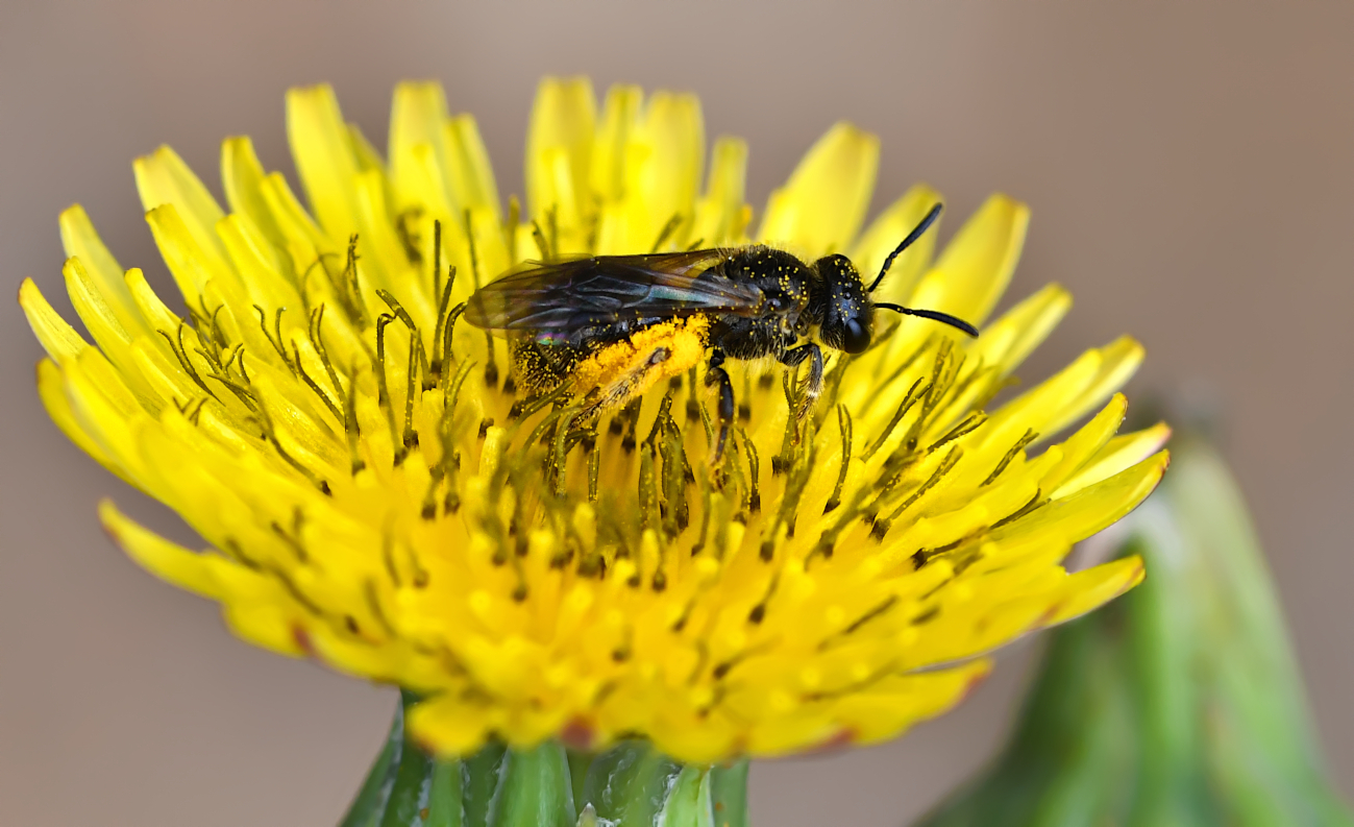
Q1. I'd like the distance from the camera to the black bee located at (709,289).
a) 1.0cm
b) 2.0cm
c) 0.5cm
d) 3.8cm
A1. d

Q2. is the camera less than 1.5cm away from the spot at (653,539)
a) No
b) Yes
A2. a

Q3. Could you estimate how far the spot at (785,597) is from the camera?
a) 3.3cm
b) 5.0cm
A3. a

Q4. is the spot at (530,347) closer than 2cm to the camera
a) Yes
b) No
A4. b

